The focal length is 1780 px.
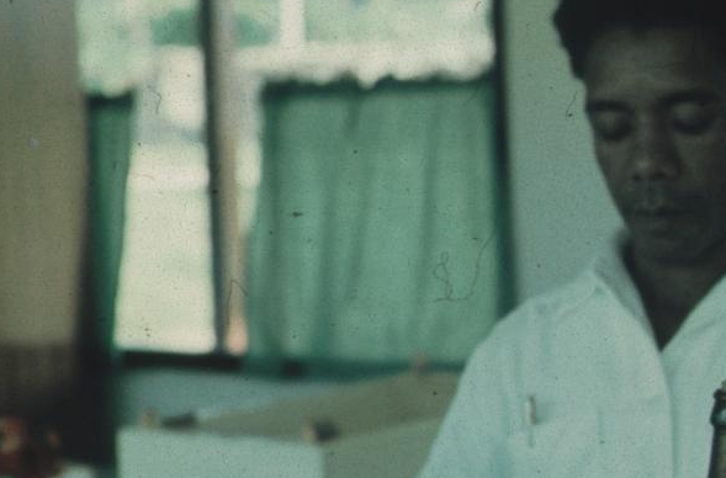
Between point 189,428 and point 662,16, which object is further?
point 189,428

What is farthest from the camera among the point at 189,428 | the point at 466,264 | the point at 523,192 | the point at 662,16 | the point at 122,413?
the point at 122,413

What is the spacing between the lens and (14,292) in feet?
15.6

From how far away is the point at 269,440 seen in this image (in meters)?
2.31

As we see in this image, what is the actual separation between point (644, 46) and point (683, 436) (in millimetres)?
392

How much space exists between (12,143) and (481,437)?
10.3 ft

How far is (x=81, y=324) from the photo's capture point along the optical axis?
16.2ft

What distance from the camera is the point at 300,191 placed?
15.1ft

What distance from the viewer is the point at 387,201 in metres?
4.40

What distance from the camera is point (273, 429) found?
8.41 feet

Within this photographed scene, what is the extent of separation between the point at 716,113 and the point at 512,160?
1.40 m

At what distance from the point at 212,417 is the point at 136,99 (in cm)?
250

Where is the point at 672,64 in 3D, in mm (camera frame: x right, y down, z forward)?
(305, -172, 1745)

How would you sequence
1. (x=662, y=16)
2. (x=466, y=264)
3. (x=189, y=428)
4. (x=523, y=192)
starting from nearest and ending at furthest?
(x=662, y=16)
(x=189, y=428)
(x=523, y=192)
(x=466, y=264)

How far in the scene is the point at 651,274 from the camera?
1.84m

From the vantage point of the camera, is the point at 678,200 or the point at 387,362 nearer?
the point at 678,200

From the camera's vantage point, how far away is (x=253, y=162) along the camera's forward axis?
466cm

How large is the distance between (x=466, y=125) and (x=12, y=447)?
1662mm

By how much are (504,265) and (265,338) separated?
4.50ft

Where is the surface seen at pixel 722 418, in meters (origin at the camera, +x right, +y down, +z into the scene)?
(0.23, 0.11, 1.11)

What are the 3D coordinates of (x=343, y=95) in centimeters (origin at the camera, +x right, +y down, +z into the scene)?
(-5, -36, 451)

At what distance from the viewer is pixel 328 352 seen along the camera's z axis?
174 inches

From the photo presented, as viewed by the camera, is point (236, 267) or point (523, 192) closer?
point (523, 192)
